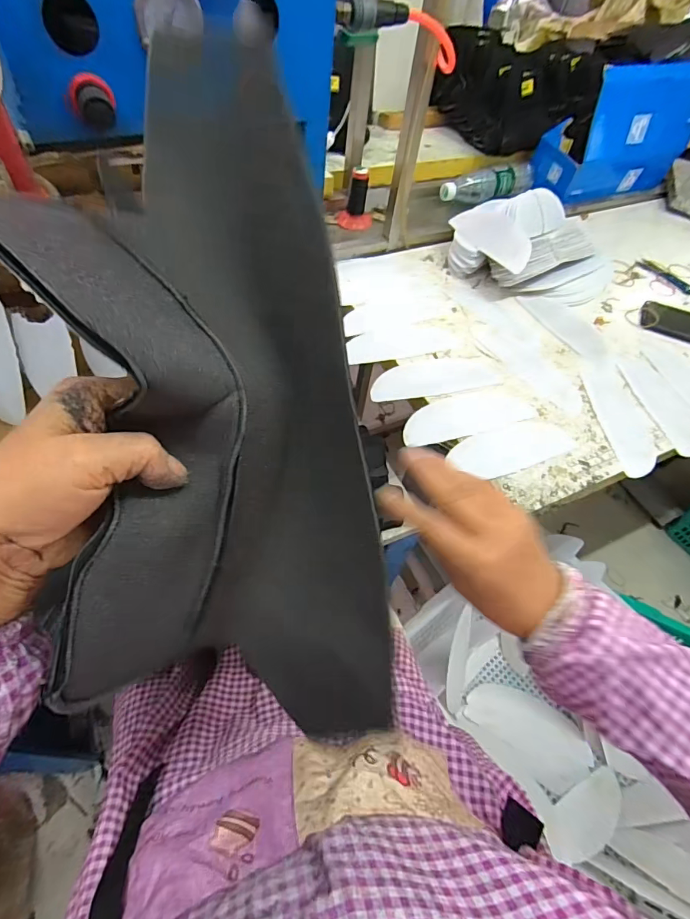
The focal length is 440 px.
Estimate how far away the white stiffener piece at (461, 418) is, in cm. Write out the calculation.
Opposite edges: (402, 441), (531, 406)
Real size ≈ 18.1 cm
Size in the image = √((531 − 402)² + (441 − 406)²) = 134 px
Depth = focal length × real size ÷ size in the image = 440 × 18.1 ÷ 134 = 59.4 cm
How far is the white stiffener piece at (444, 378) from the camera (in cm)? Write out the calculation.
Opposite edges: (371, 387), (501, 372)
Real size ≈ 18.8 cm
Size in the image = √((501 − 371)² + (387 − 372)²) = 131 px
Depth = focal length × real size ÷ size in the image = 440 × 18.8 ÷ 131 = 63.1 cm
